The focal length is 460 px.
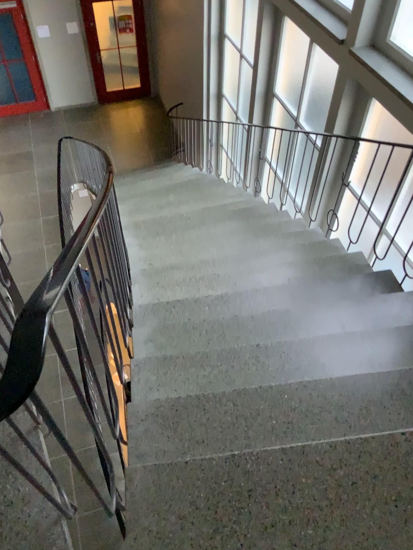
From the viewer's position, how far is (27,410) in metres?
1.04

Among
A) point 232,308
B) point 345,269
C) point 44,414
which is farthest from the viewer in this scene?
point 345,269

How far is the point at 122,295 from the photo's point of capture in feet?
6.67

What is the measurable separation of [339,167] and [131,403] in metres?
2.90

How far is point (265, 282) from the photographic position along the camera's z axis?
115 inches

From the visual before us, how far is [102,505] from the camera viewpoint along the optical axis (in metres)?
1.12

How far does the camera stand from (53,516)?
1325 millimetres

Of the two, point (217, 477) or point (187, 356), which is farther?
point (187, 356)

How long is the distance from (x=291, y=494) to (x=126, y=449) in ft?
1.85

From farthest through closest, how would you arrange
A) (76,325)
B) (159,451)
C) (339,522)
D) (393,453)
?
(159,451) > (393,453) > (339,522) > (76,325)

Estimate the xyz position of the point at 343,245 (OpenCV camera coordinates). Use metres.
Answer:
(1.07, -0.23, 3.58)

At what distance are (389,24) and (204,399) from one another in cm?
285

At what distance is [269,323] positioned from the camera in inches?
94.5

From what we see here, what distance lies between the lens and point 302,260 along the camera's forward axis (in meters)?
3.25

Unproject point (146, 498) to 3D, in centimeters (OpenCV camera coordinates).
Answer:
(-18, 66, 136)

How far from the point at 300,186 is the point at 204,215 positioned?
1007mm

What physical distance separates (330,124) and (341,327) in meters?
2.19

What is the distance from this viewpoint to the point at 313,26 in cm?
365

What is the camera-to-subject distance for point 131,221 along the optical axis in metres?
4.68

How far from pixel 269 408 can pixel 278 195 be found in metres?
3.34

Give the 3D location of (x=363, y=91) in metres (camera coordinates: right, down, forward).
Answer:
(1.20, -1.40, 3.49)

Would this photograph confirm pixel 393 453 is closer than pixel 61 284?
No

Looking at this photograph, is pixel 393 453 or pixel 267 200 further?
pixel 267 200
